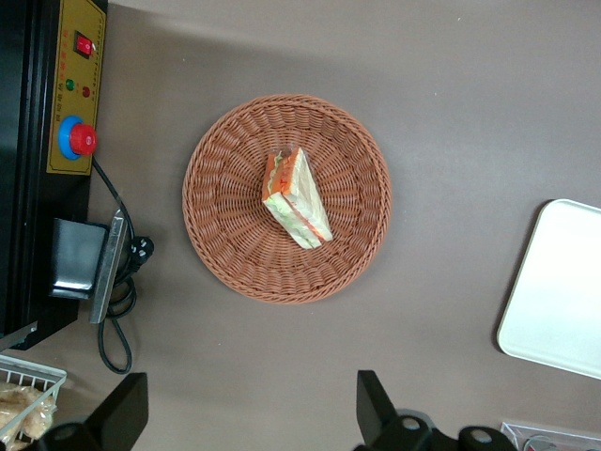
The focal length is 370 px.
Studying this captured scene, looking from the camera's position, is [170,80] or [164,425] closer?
[170,80]

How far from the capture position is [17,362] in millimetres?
574

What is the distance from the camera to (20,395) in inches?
21.82

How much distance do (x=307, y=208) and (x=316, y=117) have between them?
0.455 ft

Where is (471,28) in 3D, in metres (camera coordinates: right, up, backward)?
(0.252, 0.300, -0.540)

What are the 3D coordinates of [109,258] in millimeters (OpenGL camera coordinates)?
(-260, -38, -486)

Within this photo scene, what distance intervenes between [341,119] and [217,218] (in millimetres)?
230

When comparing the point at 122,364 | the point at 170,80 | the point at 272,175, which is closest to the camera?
the point at 272,175

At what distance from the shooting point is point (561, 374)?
605 millimetres

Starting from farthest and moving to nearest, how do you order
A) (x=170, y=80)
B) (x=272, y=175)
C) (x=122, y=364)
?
(x=122, y=364)
(x=170, y=80)
(x=272, y=175)

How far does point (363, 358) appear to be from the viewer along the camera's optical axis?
595 mm

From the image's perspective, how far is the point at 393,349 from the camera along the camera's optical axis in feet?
1.95

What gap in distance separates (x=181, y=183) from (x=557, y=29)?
0.61m

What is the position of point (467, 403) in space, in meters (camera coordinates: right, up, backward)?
(0.275, -0.291, -0.607)

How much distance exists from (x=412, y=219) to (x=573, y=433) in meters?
0.46

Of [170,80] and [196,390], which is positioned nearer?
[170,80]

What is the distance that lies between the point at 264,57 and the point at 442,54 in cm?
26.7

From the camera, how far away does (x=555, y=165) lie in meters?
0.57

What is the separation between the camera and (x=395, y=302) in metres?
0.59

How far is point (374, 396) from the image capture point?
12.1 cm

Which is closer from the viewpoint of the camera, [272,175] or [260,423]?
[272,175]

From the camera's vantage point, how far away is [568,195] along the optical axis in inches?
22.49

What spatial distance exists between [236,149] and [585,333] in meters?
0.63
